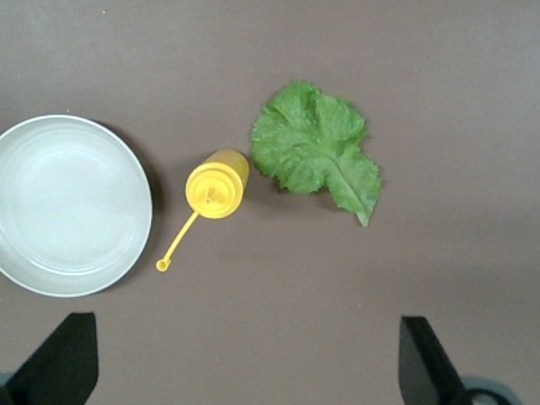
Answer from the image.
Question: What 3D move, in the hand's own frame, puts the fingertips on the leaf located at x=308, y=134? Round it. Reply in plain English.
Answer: Approximately 1 inch to the right, 1 inch up and 16 inches forward.

